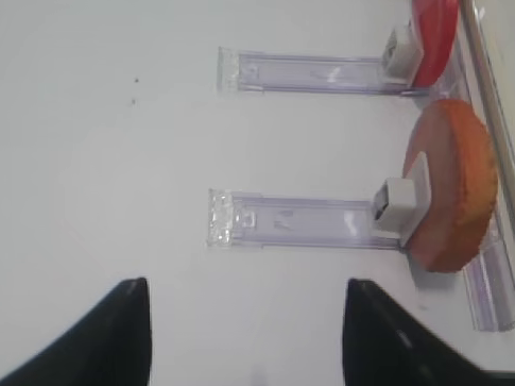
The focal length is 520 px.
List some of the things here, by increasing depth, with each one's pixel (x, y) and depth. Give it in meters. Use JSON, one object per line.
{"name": "orange round disc", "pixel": [458, 148], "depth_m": 0.259}
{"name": "white plastic block", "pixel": [394, 204], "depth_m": 0.301}
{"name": "white plastic block", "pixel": [402, 55], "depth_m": 0.370}
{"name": "clear plastic rail", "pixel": [238, 70], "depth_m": 0.403}

